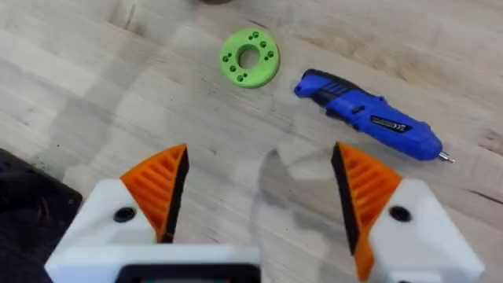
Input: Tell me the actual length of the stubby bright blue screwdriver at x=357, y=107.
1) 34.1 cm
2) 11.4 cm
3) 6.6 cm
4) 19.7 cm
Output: 4
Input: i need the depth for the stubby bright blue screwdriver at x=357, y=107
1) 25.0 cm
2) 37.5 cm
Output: 2
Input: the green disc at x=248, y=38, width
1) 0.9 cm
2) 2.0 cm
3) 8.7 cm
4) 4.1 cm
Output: 3
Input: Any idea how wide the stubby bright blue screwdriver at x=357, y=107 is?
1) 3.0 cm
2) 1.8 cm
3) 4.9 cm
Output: 3
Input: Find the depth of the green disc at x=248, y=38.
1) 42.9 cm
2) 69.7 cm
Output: 1
